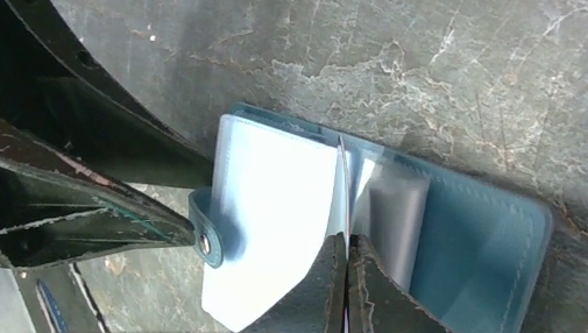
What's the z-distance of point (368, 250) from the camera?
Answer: I'd say 123mm.
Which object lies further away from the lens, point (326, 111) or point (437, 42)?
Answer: Point (326, 111) sits farther back.
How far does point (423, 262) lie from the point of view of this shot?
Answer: 163mm, roughly.
